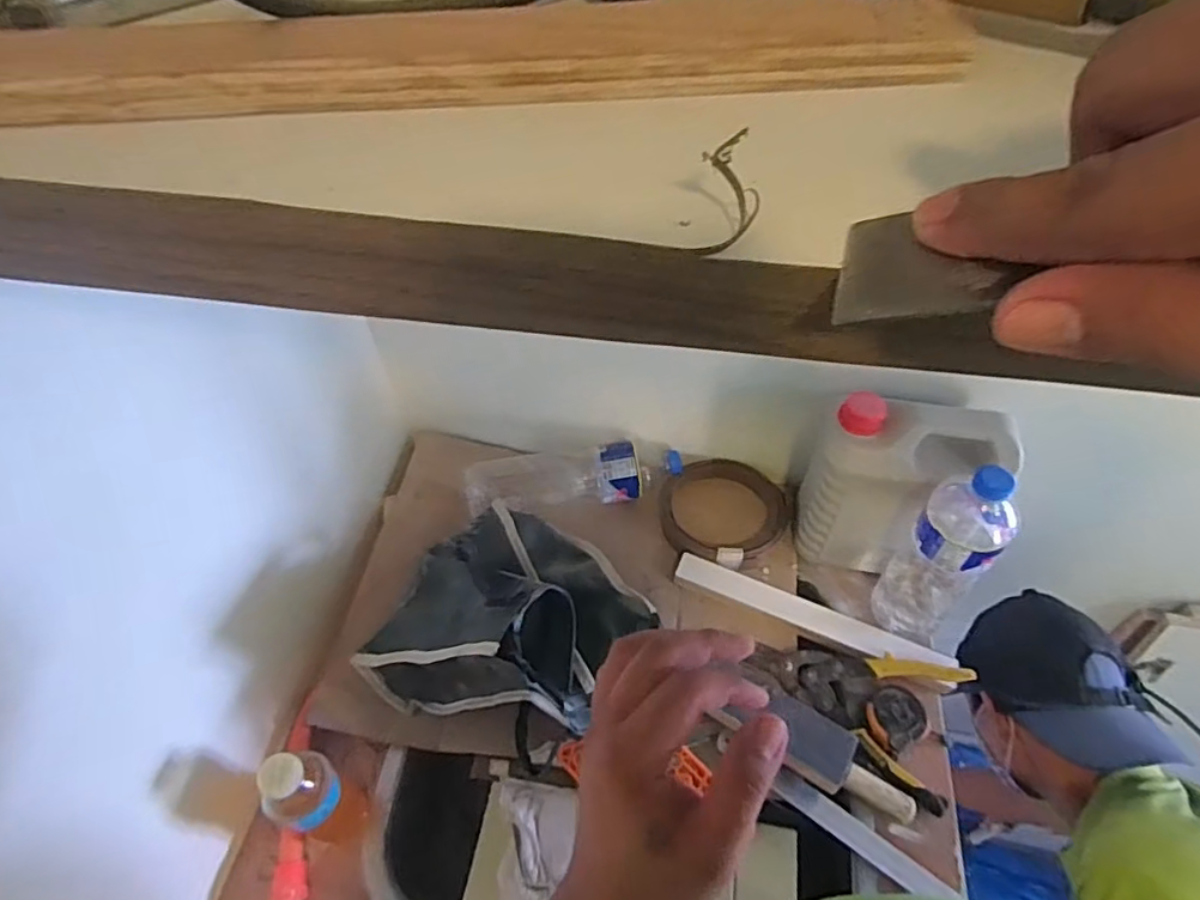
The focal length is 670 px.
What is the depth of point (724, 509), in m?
0.840
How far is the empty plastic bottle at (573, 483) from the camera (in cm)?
86.5
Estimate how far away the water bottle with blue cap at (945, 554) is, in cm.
68.7
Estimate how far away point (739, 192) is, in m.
0.188
